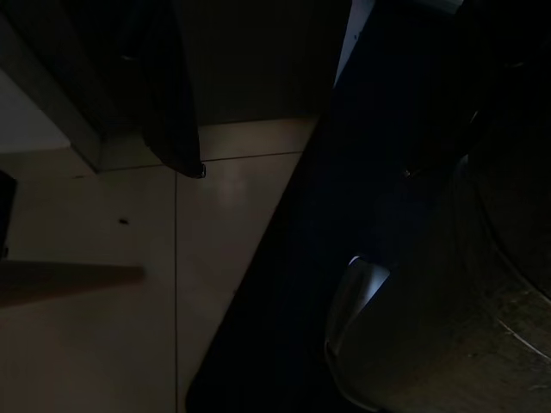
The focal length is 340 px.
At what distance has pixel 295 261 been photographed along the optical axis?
2.033 feet

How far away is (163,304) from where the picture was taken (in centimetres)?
59.0

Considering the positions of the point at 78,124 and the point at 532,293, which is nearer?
the point at 532,293

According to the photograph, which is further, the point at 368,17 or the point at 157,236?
the point at 368,17

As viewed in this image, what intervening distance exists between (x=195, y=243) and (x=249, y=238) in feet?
0.33

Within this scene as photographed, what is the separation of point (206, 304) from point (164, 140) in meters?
0.54

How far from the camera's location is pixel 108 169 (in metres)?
0.70

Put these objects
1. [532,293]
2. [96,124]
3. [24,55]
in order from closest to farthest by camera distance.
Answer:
[532,293] → [24,55] → [96,124]

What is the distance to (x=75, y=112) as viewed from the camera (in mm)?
668

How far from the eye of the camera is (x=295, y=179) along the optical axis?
0.70 meters

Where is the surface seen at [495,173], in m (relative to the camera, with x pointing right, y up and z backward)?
(0.068, 0.012, -0.104)

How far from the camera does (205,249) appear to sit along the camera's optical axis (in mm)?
633

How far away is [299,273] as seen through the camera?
61.0 cm

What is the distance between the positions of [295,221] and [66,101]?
1.603 ft

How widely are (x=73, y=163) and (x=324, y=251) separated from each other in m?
0.52

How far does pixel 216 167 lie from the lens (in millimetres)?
708

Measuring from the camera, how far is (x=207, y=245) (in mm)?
636

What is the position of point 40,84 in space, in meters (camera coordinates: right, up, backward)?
(-0.392, 0.213, -0.564)

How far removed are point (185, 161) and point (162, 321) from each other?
539mm

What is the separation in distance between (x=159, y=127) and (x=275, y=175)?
2.037 ft

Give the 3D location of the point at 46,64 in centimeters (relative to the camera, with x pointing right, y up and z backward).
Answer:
(-38.2, 24.5, -56.0)

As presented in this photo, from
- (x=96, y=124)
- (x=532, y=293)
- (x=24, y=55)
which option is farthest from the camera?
(x=96, y=124)
